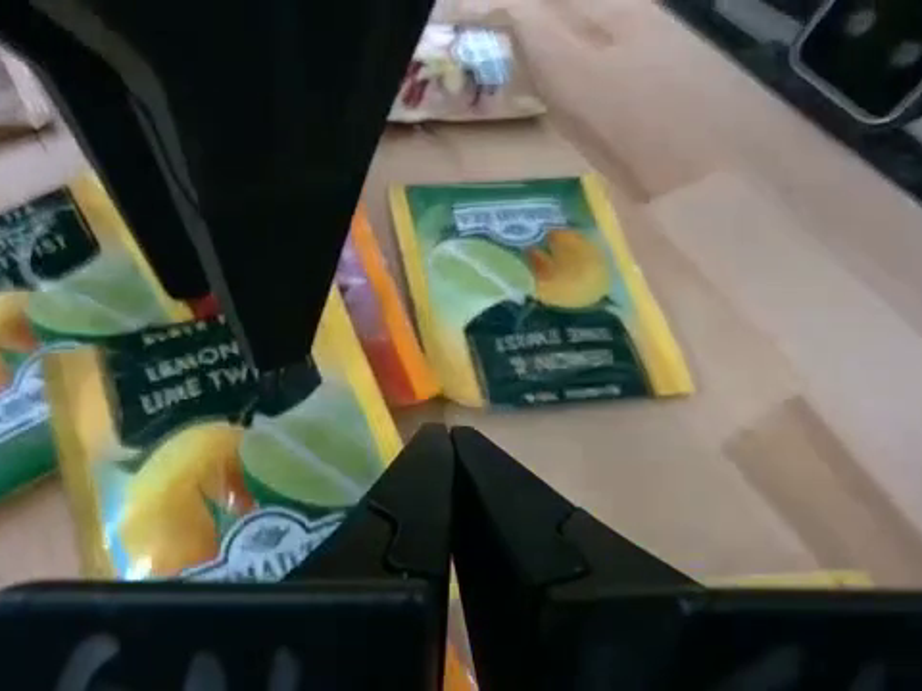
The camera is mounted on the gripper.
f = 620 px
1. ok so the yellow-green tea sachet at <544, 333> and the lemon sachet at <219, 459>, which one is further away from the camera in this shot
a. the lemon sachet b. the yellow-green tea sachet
b. the yellow-green tea sachet
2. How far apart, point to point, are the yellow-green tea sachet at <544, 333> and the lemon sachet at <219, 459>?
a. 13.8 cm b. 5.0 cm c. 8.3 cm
c. 8.3 cm
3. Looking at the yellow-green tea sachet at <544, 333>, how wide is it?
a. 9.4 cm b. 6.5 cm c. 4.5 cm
b. 6.5 cm
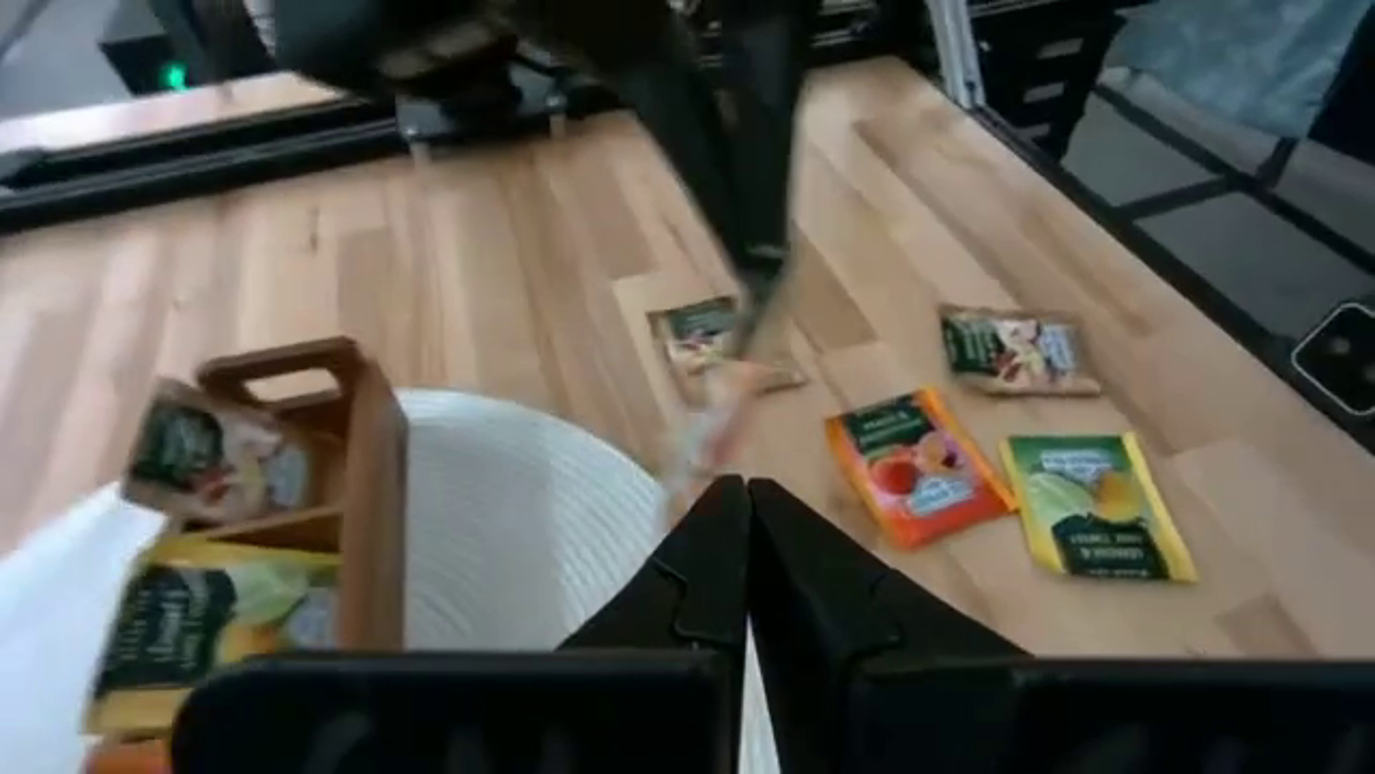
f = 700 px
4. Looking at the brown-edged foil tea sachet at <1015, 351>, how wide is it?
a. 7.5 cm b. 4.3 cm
a. 7.5 cm
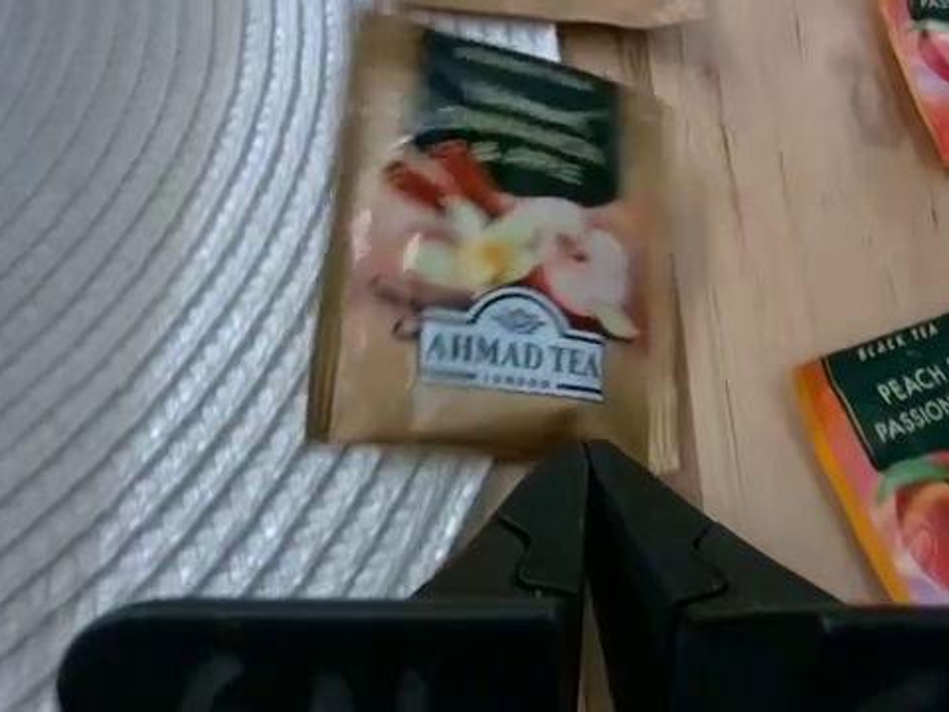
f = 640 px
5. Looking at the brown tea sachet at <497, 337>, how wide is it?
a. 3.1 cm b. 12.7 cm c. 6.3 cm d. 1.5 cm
c. 6.3 cm
